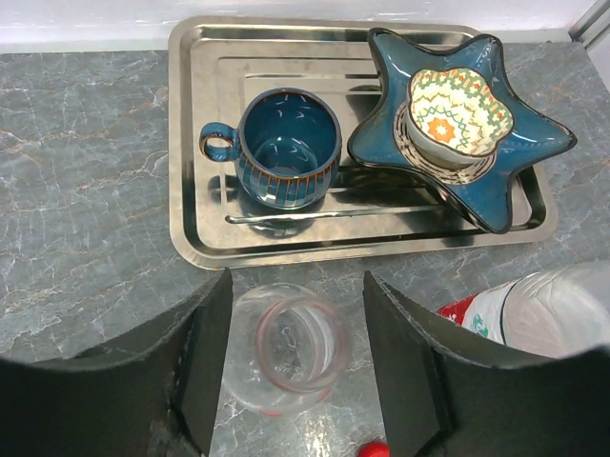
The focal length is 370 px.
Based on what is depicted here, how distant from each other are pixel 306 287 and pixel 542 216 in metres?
0.234

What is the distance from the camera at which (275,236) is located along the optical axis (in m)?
0.307

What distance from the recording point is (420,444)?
0.080 m

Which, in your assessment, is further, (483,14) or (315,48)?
(483,14)

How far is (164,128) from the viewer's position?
329 millimetres

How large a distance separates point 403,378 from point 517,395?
4.7 cm

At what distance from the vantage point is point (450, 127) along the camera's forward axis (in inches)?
13.00

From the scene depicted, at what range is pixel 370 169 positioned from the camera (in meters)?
0.345

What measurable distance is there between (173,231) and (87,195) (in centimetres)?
8.0

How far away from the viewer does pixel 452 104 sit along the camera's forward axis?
13.19 inches

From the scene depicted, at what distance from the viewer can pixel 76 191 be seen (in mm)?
297

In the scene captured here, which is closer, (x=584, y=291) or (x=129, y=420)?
(x=129, y=420)

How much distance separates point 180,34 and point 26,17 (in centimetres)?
13.5

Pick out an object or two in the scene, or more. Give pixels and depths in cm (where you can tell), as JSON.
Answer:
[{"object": "blue cup", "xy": [286, 149], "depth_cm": 32.1}, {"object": "uncapped clear bottle", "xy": [291, 348]}, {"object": "blue star dish", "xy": [526, 145], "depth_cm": 33.4}, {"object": "red label", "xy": [458, 309], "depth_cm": 22.5}]

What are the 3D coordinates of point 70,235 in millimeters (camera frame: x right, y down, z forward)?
(-179, 5, 284)

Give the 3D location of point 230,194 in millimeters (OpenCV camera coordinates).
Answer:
(-61, -29, 314)

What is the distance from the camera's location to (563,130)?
0.341m

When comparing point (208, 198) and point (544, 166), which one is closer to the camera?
point (208, 198)
